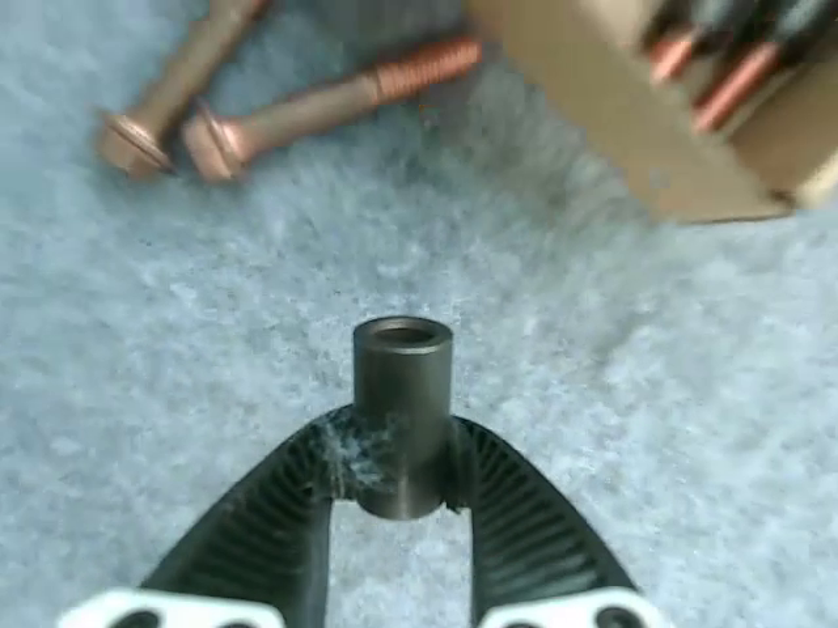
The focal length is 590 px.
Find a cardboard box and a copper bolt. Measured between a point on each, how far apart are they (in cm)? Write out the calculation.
Cardboard box: pixel (769, 166), depth: about 13.2 cm
Copper bolt: pixel (223, 144), depth: about 14.1 cm
Difference in the image plane: about 12.5 cm
Depth difference = 14.1 - 13.2 = 0.9 cm
Straight-line distance = sqrt(difference in the image plane^2 + depth difference^2) = sqrt(12.5^2 + 0.9^2) = 12.5 cm
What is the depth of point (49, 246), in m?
0.15
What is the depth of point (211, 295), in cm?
15.8
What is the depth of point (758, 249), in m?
0.17
